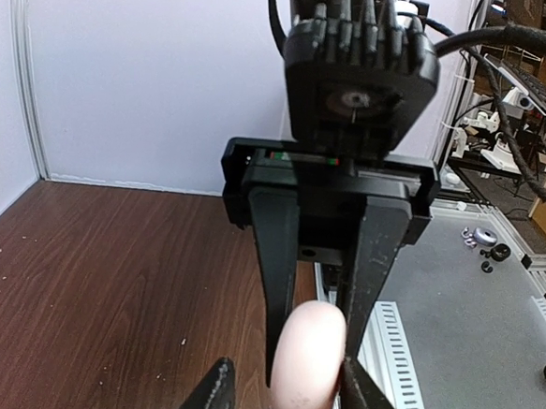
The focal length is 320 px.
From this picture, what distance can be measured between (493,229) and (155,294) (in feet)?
2.522

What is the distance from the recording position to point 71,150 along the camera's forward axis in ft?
2.299

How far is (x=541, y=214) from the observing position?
212.2 cm

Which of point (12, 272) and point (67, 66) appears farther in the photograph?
point (67, 66)

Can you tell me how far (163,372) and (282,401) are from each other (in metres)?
0.327

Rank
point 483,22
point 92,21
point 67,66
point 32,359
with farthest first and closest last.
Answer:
point 67,66, point 92,21, point 483,22, point 32,359

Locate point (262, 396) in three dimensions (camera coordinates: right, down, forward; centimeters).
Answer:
(-1.4, 22.7, 32.7)

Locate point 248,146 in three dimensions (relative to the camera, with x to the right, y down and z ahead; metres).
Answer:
(-0.011, -0.026, 0.140)

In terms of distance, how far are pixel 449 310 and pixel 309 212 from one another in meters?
0.455

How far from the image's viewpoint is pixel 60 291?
41.3cm

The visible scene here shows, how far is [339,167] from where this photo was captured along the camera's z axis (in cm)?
12.9

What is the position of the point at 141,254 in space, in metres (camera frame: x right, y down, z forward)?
(-0.227, 0.085, 0.511)

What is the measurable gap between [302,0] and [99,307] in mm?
458

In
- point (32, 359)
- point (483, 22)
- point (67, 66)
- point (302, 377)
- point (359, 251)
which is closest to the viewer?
point (302, 377)

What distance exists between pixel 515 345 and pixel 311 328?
1.726ft

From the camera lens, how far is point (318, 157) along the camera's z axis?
0.133 meters

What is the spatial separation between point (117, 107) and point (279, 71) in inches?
14.75

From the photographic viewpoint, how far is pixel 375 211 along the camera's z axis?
0.385 ft

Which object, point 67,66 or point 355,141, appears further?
point 67,66

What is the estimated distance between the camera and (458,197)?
0.801 m

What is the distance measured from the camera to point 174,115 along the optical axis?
65.0 centimetres

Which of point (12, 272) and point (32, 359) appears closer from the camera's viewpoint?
point (32, 359)

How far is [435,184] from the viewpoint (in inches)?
5.11
